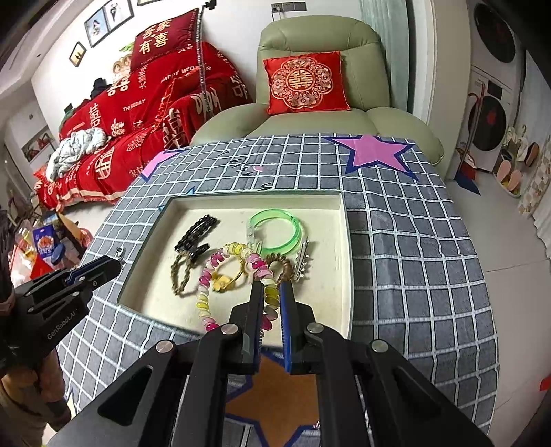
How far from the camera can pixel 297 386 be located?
175 millimetres

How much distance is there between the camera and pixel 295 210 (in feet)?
1.07

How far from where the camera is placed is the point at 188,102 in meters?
0.82

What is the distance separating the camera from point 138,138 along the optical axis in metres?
1.07

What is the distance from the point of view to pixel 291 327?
0.08 meters

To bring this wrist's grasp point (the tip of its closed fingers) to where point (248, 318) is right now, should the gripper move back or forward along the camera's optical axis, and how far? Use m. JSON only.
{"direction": "back", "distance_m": 0.047}

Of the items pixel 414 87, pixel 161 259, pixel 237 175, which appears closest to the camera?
pixel 161 259

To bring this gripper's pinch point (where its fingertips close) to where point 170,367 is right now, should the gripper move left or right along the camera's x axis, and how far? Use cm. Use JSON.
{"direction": "left", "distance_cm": 3.3}

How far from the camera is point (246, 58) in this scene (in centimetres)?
123.3

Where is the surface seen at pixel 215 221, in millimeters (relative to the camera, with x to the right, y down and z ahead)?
(-87, -21, 333)

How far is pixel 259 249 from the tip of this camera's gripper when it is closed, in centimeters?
14.1

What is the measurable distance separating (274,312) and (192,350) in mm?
69

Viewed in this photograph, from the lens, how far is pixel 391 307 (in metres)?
0.21

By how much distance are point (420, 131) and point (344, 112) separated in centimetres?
39.8

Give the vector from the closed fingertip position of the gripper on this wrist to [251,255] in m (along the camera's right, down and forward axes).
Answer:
(-0.014, -0.022, 0.013)

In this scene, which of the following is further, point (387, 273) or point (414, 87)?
point (414, 87)

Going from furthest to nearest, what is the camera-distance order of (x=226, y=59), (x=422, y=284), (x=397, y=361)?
(x=226, y=59) → (x=422, y=284) → (x=397, y=361)

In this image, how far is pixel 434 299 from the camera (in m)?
0.20

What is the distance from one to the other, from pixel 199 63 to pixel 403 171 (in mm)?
952

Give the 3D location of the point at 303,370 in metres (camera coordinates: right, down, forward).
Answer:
(0.012, 0.047, 0.062)

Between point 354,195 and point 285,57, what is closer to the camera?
point 354,195

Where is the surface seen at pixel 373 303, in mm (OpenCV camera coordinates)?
(121, 81, 218)

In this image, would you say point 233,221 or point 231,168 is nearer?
point 233,221

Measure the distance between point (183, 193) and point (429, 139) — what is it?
782mm

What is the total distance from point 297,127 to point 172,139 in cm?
64.0

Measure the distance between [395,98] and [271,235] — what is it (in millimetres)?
1221

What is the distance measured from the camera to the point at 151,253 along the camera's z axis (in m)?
0.30
